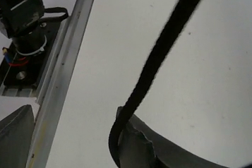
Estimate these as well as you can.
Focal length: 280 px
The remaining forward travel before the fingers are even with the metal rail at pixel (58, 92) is 21.8 cm.
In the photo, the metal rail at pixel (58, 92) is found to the left of the gripper.
